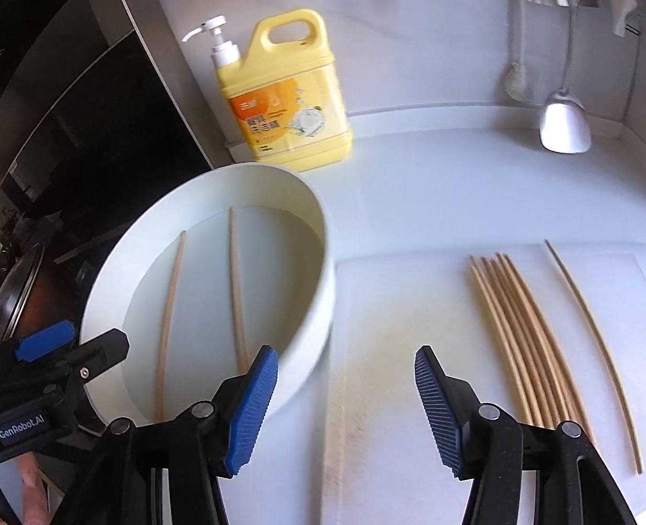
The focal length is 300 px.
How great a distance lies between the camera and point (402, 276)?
0.826ft

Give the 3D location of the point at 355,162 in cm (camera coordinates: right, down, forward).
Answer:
(4.3, -13.8, 38.7)

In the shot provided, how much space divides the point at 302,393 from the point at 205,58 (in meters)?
0.448

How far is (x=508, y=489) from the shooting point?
39 mm

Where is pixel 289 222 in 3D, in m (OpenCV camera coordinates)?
(-0.036, -0.042, 0.311)

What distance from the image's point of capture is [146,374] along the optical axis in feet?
0.806

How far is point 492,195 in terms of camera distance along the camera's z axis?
0.291 m

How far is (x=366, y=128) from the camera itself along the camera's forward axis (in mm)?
415

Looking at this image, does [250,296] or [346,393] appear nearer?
[346,393]

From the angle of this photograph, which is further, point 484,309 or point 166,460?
point 484,309

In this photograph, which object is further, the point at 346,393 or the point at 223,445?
the point at 346,393

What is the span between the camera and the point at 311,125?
1.125 feet

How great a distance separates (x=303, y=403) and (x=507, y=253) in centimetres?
22.4

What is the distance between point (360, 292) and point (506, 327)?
0.127 metres

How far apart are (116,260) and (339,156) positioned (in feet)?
1.057

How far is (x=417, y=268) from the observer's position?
253mm

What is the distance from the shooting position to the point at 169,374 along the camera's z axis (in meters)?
0.238

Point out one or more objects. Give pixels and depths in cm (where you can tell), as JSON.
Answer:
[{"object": "yellow dish soap bottle", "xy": [292, 117], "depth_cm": 33.1}, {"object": "basin", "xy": [310, 333], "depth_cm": 17.7}, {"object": "ladle", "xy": [564, 121], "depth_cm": 27.3}, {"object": "single chopstick", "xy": [602, 344]}, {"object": "white cutting board", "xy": [392, 438], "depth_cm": 17.5}]
